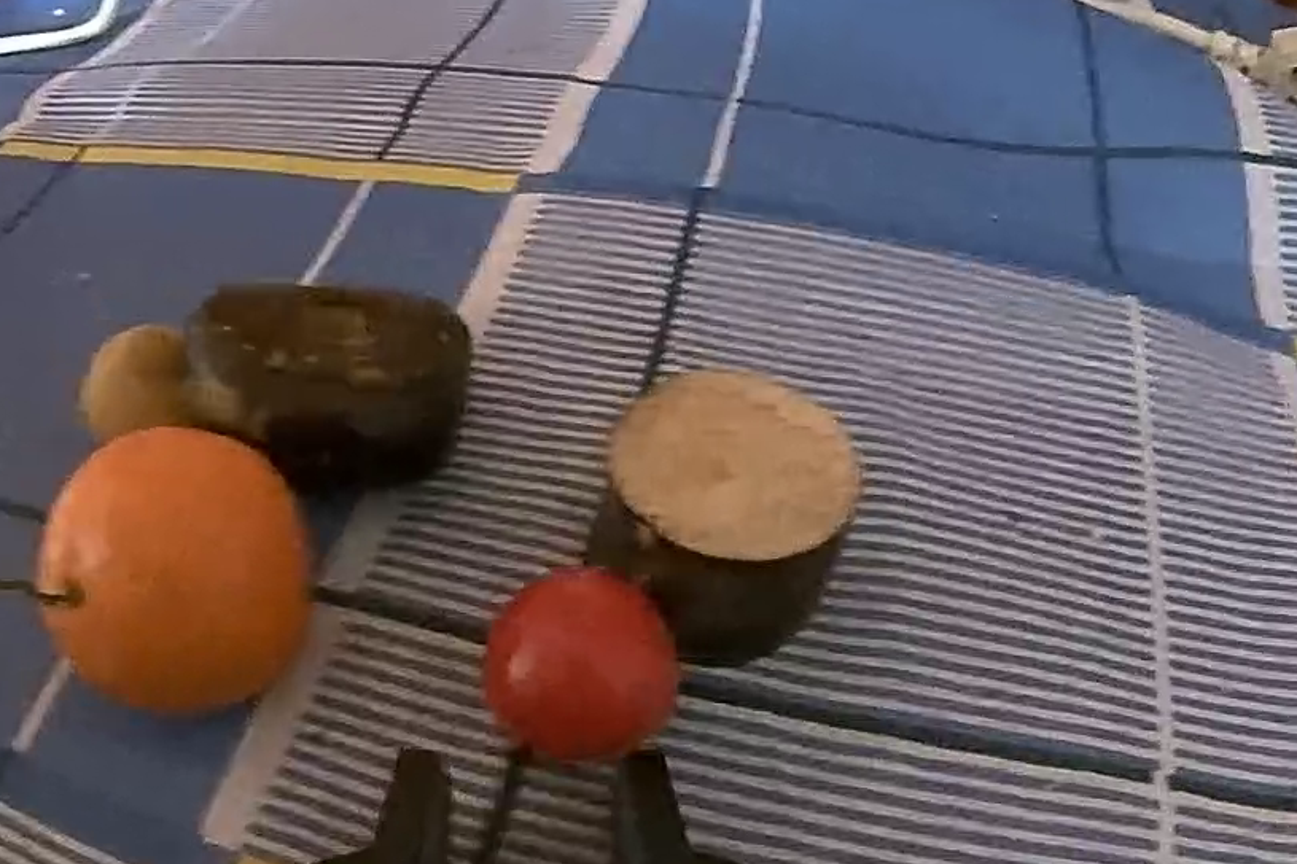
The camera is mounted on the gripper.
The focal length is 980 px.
[request] If the arm carries something sideways from the red tomato at <583, 662> to the small yellow fruit at <129, 374>, which direction does it move across the picture, right or left?
[reply] Left
[request] Would shifting the red tomato at <583, 662> a little to the right in the picture bring it closer to the dark block at <330, 381> there?
[reply] No
[request] If every pixel's x is replaced by the image width minus x, which side of the dark block at <330, 381> does the small yellow fruit at <129, 374> land on, right or left?
[reply] Right
